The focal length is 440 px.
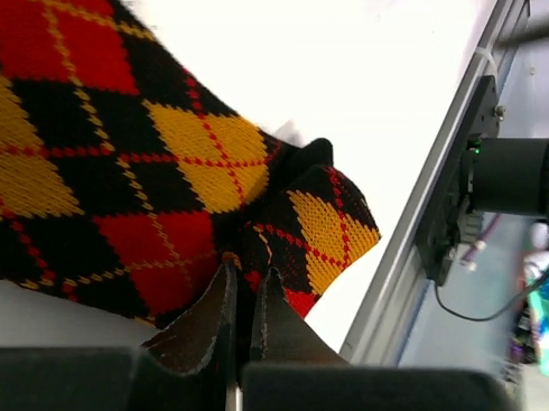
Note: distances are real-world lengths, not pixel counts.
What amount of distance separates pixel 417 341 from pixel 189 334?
0.970ft

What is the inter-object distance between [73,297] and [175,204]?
0.130 ft

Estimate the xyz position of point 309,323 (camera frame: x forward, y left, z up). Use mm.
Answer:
(224, -18, -61)

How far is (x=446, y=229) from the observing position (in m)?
0.350

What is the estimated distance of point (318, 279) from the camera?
0.501 feet

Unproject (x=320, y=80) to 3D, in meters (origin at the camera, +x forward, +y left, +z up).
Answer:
(0.209, -0.022, 0.059)

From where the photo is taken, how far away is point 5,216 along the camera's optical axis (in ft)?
0.318

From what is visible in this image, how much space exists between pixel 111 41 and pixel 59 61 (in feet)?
0.051

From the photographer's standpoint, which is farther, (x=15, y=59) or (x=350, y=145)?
(x=350, y=145)

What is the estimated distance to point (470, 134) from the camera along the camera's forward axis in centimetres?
36.8

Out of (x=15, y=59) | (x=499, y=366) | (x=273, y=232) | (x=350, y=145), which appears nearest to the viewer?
(x=15, y=59)

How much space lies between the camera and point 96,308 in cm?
11.9

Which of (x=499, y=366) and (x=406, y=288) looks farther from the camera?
(x=499, y=366)

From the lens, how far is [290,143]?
19.6 cm

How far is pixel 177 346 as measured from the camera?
0.259 feet

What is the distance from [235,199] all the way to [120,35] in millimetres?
64

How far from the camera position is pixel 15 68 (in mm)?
96

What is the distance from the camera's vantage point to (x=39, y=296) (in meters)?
0.116

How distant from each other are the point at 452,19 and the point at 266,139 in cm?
25.3

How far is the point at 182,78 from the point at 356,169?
0.445 ft

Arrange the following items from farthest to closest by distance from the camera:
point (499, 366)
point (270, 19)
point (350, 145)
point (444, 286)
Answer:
point (499, 366) > point (444, 286) > point (350, 145) > point (270, 19)

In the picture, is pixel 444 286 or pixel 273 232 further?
pixel 444 286

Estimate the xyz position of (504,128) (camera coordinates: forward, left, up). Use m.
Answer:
(0.499, -0.260, 0.087)
